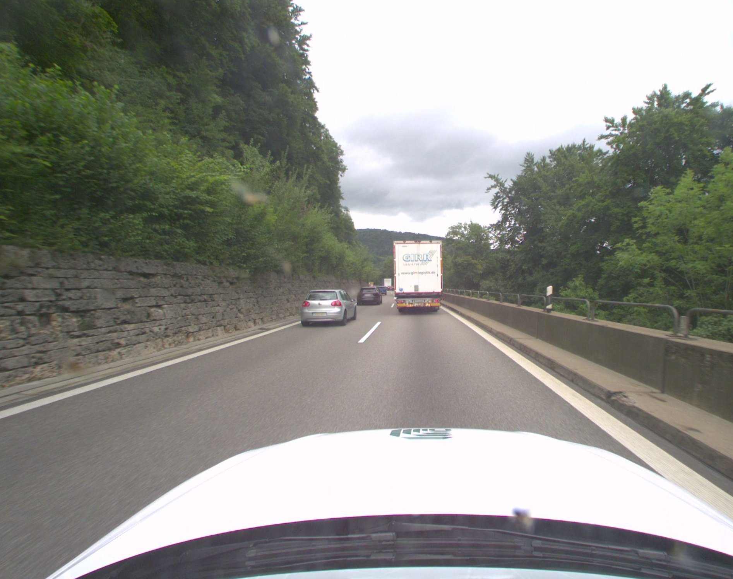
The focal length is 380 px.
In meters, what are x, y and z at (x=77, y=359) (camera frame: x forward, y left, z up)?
(7.68, 5.21, -1.27)

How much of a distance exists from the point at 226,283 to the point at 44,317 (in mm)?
6317

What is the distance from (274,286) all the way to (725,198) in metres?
19.4

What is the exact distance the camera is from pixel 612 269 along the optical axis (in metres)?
20.0

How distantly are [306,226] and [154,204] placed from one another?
10.5 meters

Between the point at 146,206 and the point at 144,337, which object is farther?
the point at 146,206

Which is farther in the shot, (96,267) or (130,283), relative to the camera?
(130,283)

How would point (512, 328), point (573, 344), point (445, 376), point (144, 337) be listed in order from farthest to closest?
point (512, 328), point (144, 337), point (573, 344), point (445, 376)

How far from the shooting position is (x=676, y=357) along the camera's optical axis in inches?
162

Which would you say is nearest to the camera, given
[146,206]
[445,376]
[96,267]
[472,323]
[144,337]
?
[445,376]

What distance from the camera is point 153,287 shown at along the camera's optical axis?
10219mm

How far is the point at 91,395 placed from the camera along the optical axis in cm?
611

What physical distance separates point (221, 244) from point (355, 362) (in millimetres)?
9021

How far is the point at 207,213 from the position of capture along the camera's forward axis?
12.6 m

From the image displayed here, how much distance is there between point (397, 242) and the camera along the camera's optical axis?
1924 cm

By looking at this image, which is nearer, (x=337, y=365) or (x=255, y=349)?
(x=337, y=365)

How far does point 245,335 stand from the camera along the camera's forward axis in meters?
12.9

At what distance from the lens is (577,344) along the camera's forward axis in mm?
6874

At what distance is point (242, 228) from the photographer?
51.5ft

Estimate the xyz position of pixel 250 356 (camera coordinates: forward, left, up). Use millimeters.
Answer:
(8848, 2521, -1488)

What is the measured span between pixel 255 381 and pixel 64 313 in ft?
13.0

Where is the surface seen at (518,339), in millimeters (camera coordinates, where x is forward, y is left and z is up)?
(9244, -3938, -1261)

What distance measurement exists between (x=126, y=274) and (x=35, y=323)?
2.47 meters
